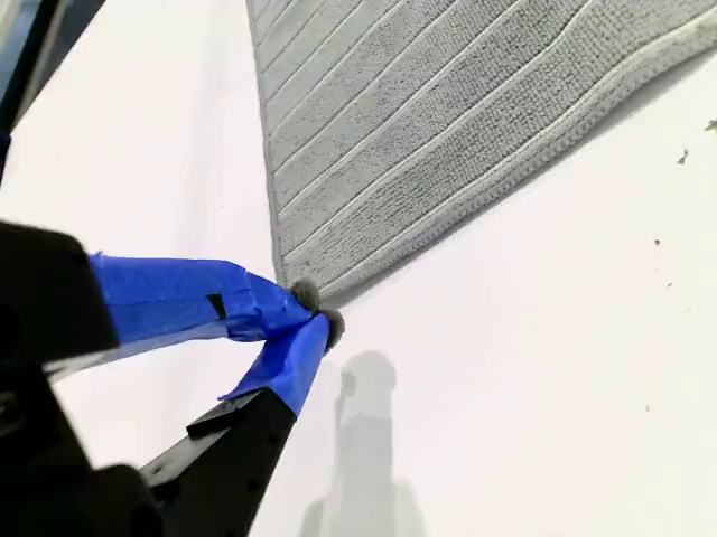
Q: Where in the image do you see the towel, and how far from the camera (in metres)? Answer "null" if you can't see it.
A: [426, 124], 0.175 m
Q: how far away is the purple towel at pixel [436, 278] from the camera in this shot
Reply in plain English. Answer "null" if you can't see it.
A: null
